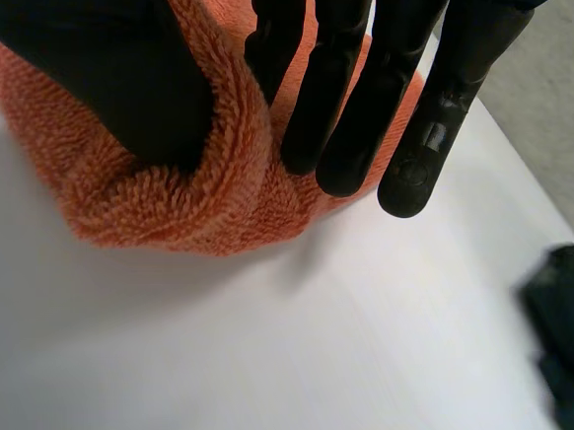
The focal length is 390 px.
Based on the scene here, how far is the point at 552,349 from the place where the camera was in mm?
272

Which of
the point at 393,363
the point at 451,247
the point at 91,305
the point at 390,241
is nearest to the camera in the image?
the point at 91,305

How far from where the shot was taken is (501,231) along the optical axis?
344 mm

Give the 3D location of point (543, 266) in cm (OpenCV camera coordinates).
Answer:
(24.5, 4.9, 37.0)

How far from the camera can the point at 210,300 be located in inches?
4.98

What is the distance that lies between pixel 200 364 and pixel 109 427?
28 mm

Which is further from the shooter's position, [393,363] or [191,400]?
[393,363]

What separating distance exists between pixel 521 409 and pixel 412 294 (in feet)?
0.319

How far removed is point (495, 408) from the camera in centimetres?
20.6

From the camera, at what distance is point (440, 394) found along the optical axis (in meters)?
0.181

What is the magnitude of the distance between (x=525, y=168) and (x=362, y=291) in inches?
20.32

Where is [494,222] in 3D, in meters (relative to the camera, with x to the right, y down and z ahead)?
(0.184, 0.006, 0.344)

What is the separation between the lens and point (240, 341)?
0.127 m

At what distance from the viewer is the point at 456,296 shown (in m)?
0.233

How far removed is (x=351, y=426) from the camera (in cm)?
14.0

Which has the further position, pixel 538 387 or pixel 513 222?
pixel 513 222

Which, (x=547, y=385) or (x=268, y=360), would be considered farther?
(x=547, y=385)

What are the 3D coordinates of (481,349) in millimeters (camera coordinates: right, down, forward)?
(112, 77, 224)

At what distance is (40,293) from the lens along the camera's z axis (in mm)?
97

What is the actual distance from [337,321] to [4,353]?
112mm

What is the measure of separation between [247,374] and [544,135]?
613 millimetres

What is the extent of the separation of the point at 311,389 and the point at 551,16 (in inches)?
24.16

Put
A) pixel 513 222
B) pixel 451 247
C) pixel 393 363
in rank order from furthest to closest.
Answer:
pixel 513 222
pixel 451 247
pixel 393 363
